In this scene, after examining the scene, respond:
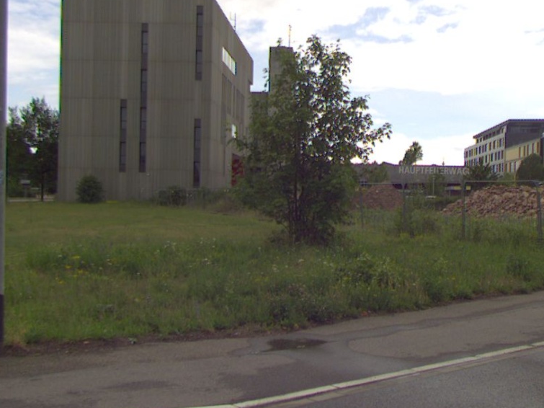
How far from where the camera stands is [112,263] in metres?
12.4

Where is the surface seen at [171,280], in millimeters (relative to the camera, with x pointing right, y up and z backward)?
(-1497, -1097, -10856)

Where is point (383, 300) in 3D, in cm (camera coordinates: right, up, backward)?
(152, -126, -962)

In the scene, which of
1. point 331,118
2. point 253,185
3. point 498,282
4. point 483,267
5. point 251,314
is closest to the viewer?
point 251,314

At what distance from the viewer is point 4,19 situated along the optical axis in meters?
6.43

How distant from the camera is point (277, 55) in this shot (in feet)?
61.7

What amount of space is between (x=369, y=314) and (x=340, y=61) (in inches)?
384

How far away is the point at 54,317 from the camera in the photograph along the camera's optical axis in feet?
26.1

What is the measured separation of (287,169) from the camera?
57.6 feet

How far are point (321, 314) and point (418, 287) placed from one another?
6.73 ft

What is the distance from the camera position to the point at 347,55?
18214 mm

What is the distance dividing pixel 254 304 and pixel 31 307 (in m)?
2.56

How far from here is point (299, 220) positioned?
18.1 meters

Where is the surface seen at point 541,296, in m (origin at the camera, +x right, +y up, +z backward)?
(4.22, -1.39, -10.95)

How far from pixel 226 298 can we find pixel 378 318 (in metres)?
1.94

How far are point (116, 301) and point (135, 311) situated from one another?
1.91 ft

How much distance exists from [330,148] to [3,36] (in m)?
12.0

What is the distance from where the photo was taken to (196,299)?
9001 millimetres

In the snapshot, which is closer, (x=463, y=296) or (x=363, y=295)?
(x=363, y=295)

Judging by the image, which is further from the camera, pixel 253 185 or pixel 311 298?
pixel 253 185

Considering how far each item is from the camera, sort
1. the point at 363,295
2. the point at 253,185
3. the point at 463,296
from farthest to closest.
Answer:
the point at 253,185 > the point at 463,296 > the point at 363,295

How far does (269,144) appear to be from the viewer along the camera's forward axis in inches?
700

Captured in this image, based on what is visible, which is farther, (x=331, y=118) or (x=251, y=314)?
(x=331, y=118)
